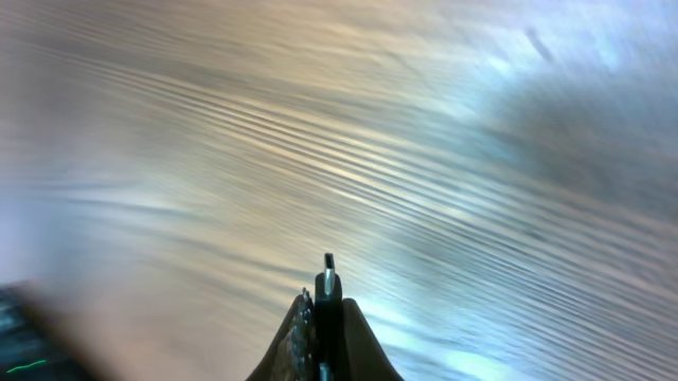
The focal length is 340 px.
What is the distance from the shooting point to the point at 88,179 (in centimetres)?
28.6

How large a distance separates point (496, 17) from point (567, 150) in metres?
0.05

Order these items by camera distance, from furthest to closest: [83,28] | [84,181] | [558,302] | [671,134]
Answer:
1. [84,181]
2. [83,28]
3. [558,302]
4. [671,134]

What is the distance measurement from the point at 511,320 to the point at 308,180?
0.350 ft

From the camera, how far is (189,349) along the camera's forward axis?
253 millimetres

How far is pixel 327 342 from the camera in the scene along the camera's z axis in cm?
7.1

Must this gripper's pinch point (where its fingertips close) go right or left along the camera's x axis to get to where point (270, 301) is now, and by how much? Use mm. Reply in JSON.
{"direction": "left", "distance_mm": 38}

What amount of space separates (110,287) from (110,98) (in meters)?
0.16

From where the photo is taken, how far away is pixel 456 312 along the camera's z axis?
0.15m

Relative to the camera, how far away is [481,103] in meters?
0.13

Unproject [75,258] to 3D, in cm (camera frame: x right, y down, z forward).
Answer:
(-24.8, 6.6, 32.4)

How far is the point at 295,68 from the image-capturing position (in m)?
0.17

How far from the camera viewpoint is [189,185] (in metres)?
0.22

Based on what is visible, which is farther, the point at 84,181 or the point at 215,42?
the point at 84,181

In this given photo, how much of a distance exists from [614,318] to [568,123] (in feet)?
0.23

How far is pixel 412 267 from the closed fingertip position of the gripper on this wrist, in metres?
0.07

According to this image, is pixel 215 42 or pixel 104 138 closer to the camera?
pixel 215 42

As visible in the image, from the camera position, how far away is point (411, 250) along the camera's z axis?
151mm

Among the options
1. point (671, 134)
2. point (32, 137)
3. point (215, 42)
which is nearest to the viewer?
point (671, 134)

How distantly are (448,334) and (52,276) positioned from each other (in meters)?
0.41

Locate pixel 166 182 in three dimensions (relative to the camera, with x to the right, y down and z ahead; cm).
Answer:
(-11.4, -0.4, 23.1)

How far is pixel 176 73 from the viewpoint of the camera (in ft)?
0.68

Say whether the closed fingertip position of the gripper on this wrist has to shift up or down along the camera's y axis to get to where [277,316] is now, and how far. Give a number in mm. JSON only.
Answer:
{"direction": "down", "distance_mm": 40}

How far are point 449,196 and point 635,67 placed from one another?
7.0 cm

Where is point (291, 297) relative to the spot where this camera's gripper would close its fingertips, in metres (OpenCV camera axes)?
(-0.024, 0.026, 0.097)

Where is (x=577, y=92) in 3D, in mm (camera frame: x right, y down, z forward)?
(80, -32, 112)

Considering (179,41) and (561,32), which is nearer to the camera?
(561,32)
